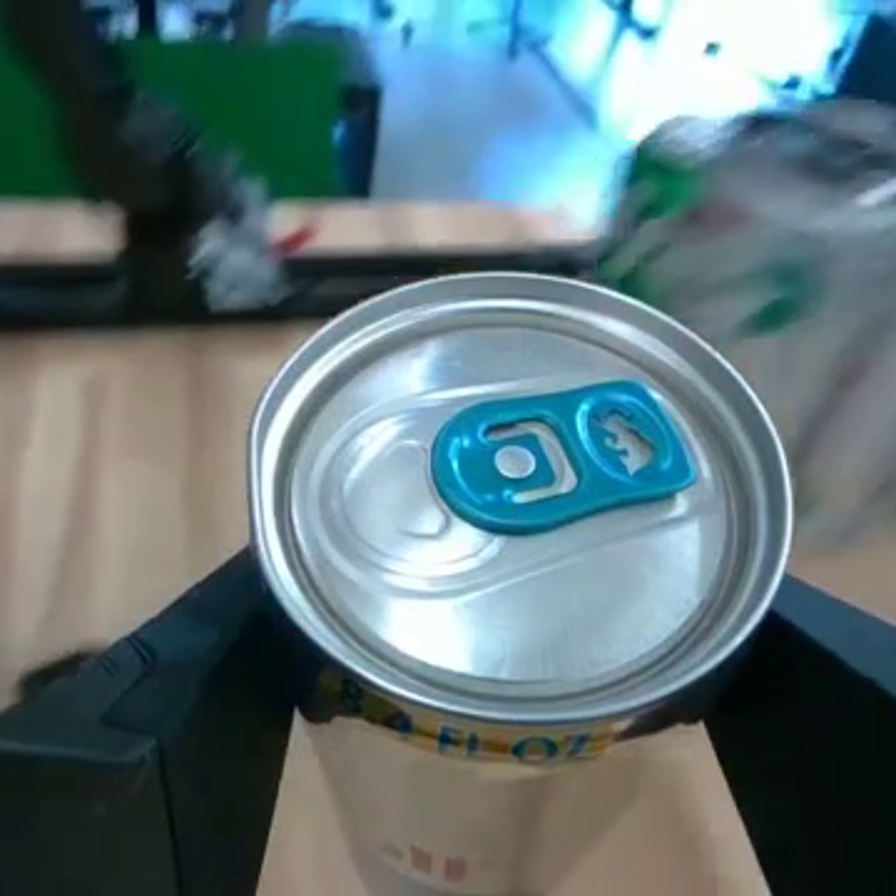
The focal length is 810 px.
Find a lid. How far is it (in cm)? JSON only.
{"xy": [523, 494], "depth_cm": 8.7}
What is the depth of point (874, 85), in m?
3.150
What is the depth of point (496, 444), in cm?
9.0
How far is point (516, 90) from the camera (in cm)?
330.4
